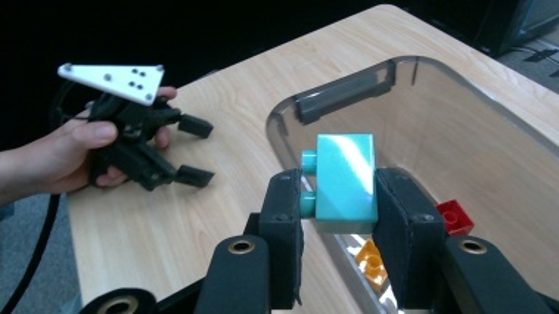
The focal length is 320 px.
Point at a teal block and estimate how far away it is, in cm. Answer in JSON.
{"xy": [341, 204], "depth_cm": 9.3}
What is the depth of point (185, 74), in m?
0.690
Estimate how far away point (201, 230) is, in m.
0.344
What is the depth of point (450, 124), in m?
0.282
